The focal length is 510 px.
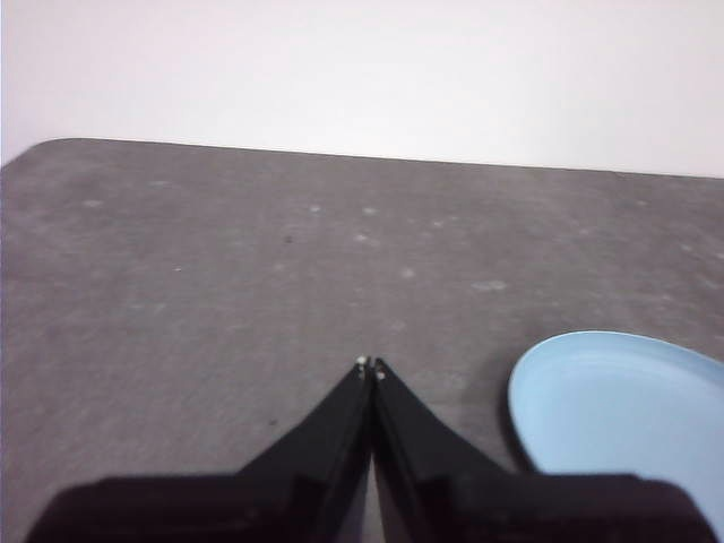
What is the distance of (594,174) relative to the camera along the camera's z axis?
80.2 centimetres

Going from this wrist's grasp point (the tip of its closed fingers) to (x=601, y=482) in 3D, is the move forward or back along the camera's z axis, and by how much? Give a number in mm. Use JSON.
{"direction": "back", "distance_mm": 77}

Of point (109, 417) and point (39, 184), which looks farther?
point (39, 184)

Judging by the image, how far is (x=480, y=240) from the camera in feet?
1.873

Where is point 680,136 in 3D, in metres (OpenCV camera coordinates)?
(0.482, -0.212, 0.803)

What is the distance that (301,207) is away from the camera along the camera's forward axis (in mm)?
596

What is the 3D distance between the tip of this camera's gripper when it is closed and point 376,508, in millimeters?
175

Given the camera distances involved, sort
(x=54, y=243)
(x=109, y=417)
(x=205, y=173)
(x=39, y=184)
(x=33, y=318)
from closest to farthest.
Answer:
1. (x=109, y=417)
2. (x=33, y=318)
3. (x=54, y=243)
4. (x=39, y=184)
5. (x=205, y=173)

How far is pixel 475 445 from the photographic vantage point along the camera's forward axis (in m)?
0.322

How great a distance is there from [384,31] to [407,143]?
157 mm

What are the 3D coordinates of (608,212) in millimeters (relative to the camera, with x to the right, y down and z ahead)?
(312, -80, 678)

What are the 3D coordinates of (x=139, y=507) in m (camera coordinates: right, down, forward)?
(-0.024, 0.024, 0.053)

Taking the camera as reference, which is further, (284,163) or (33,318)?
(284,163)

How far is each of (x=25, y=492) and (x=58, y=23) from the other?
607 mm

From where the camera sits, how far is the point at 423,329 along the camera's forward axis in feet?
1.372

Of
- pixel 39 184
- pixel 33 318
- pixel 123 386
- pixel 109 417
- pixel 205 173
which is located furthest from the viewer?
pixel 205 173

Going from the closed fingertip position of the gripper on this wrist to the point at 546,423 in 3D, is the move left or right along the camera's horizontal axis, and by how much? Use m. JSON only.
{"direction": "right", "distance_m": 0.116}

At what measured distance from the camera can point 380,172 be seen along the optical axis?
725 mm

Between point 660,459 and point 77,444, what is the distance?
34.9 centimetres

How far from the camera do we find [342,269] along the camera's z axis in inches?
19.16

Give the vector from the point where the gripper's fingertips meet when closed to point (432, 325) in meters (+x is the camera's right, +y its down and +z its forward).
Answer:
(0.051, 0.017, 0.291)

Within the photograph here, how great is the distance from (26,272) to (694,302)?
60.6 centimetres

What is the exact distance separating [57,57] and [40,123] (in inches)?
3.82

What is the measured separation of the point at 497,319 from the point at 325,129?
42.8 cm

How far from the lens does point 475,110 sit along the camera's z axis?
75.0 centimetres

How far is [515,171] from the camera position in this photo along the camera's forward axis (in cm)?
78.2

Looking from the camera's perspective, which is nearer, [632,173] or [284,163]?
[284,163]
